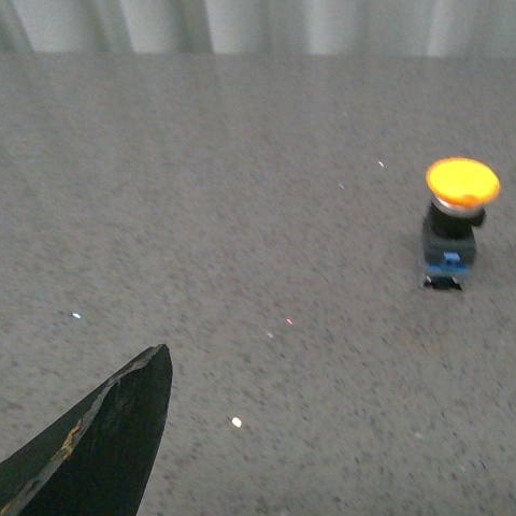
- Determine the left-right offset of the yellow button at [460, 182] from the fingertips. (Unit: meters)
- right by 0.078 m
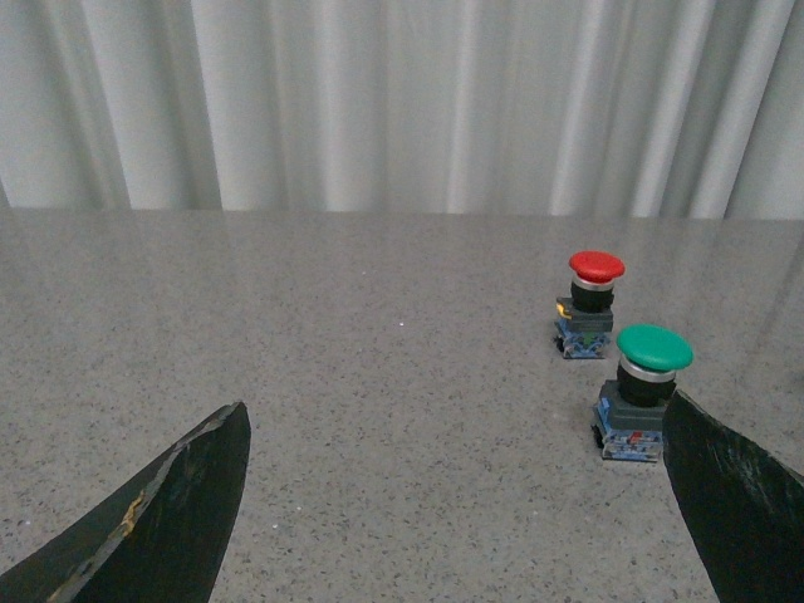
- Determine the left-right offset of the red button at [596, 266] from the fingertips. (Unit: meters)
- right by 0.126 m
